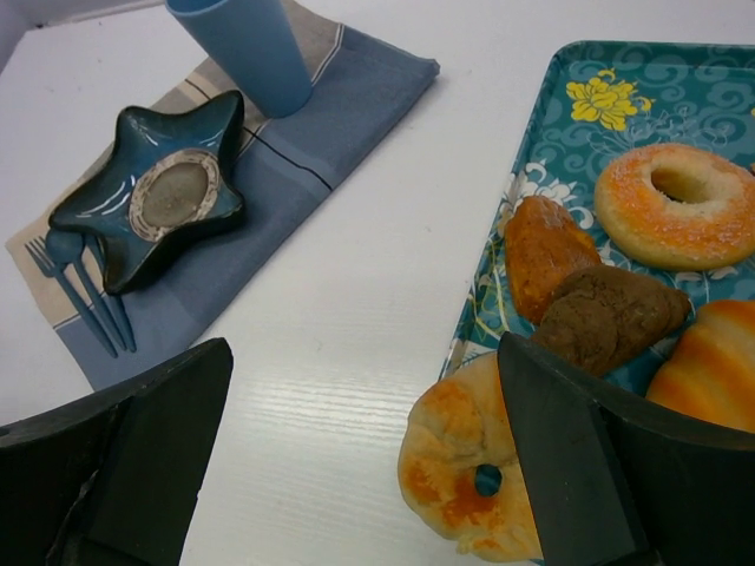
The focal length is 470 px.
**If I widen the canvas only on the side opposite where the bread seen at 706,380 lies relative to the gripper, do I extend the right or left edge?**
left

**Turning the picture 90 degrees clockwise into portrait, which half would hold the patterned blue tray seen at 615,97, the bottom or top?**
bottom

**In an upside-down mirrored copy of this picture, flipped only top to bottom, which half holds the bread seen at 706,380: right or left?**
right

